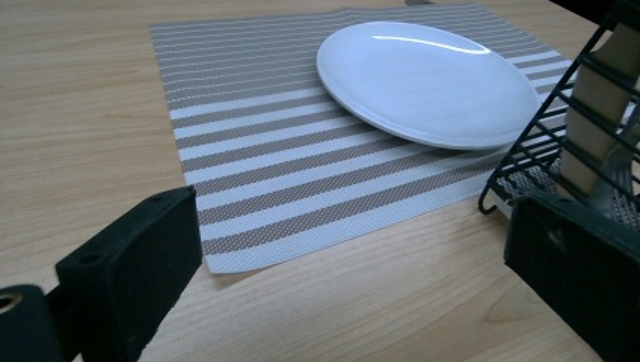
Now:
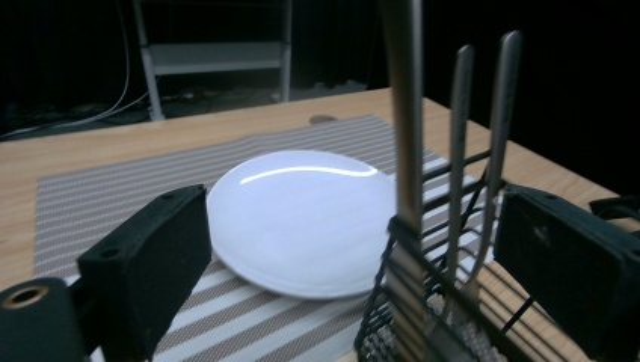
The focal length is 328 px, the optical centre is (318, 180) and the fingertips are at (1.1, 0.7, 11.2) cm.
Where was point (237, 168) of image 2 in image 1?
[342, 31]
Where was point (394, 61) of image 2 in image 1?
out of view
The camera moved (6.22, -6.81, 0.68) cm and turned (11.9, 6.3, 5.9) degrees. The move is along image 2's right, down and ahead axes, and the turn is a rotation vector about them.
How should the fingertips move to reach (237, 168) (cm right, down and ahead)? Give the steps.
Same point in image 1: (342, 31)
Lens distortion: small
Without the rotation = (342, 31) rotated by (-11.9, -6.3, -5.9) degrees = (294, 107)
Disparity in y = 107 - 168 = -61 px
Pixels from centre = 107 - 180 = -73 px
Depth = (focal length * move down - pixels from centre * move ahead) / disparity = (328 * (-6.81) - (-73) * 0.68) / (-61) = (-2233.68 - (-49.64)) / (-61) = -2184.04 / (-61) = 35.8 cm
Right of the camera = (x - centre x) * depth / focal length = (237 - 318) * 35.8 / 328 = -8.8 cm
Down from the camera = (y - centre y) * depth / focal length = (168 - 180) * 35.8 / 328 = -1.3 cm
From the fingertips = (right, down, depth) - fingertips = (-8.8, -1.3, 35.8) - (1.1, 0.7, 11.2) = (-9.9, -2.0, 24.6) cm
Between the fingers? no
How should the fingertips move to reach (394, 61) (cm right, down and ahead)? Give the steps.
Same point in image 1: out of view, so can't triangulate
Depth by eye: about 11.6 cm
Right of the camera = (x - centre x) * depth / focal length = (394 - 318) * 11.6 / 328 = 2.7 cm
Down from the camera = (y - centre y) * depth / focal length = (61 - 180) * 11.6 / 328 = -4.2 cm
From the fingertips = (right, down, depth) - fingertips = (2.7, -4.2, 11.6) - (1.1, 0.7, 11.2) = (1.6, -4.9, 0.4) cm
Between the fingers? no
